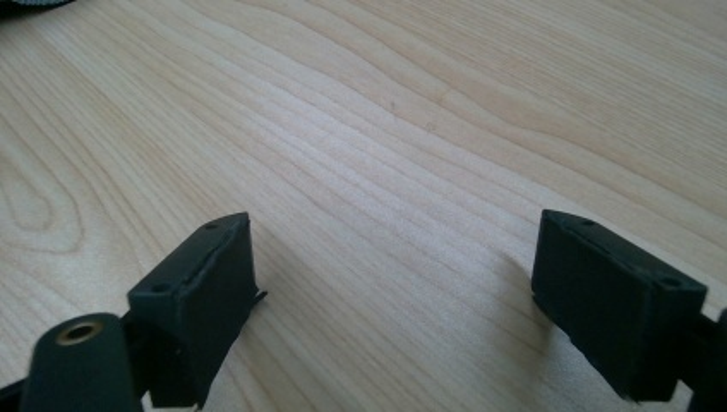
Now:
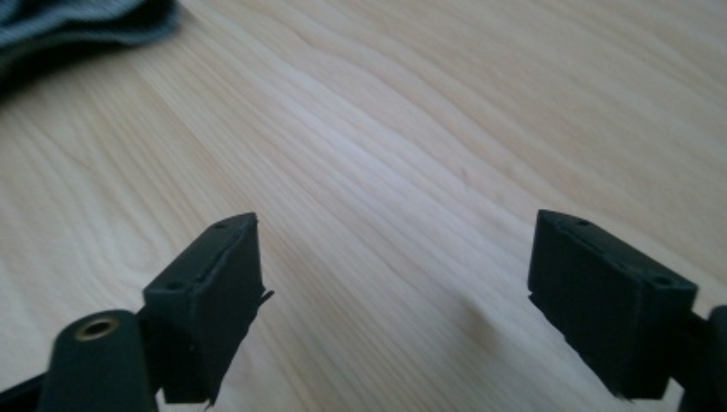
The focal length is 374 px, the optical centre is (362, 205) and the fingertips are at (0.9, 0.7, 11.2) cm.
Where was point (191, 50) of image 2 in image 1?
[101, 11]
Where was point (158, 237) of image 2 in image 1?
[57, 195]
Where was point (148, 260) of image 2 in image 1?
[44, 219]
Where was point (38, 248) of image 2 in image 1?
out of view
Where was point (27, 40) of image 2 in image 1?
out of view
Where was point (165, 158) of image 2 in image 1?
[68, 116]
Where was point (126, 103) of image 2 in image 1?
[24, 65]
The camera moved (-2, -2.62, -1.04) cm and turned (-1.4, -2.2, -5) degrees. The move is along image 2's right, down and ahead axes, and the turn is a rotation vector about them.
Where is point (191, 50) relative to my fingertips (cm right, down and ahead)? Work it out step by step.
In image 1: (101, 11)
Lens distortion: small
Without the rotation = (101, 11) rotated by (1.4, 2.2, 5) degrees = (136, -17)
Disparity in y = -17 - 50 = -67 px
Pixels from centre = -17 - 205 = -222 px
Depth = (focal length * move down - pixels from centre * move ahead) / disparity = (374 * (-2.62) - (-222) * (-1.04)) / (-67) = (-979.88 - 230.88) / (-67) = -1210.76 / (-67) = 18.1 cm
Right of the camera ~ -8.4 cm
Down from the camera ~ -7.6 cm
Offset = (right, down, depth) - fingertips = (-8.4, -7.6, 18.1) - (0.9, 0.7, 11.2) = (-9.3, -8.3, 6.9) cm
Between the fingers? no
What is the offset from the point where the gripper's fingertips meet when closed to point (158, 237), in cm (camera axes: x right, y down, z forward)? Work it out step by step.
In image 1: (57, 195)
Lens distortion: small
Without the rotation = (57, 195) rotated by (1.4, 2.2, 5) degrees = (82, 161)
Disparity in x = 82 - 158 = -76 px
Pixels from centre = 82 - 362 = -280 px
Depth = (focal length * move right - pixels from centre * move ahead) / disparity = (374 * (-2) - (-280) * (-1.04)) / (-76) = (-748 - 291.2) / (-76) = -1039.2 / (-76) = 13.7 cm
Right of the camera = (x - centre x) * depth / focal length = (158 - 362) * 13.7 / 374 = -7.5 cm
Down from the camera = (y - centre y) * depth / focal length = (237 - 205) * 13.7 / 374 = 1.2 cm
Offset = (right, down, depth) - fingertips = (-7.5, 1.2, 13.7) - (0.9, 0.7, 11.2) = (-8.4, 0.5, 2.5) cm
Between the fingers? no
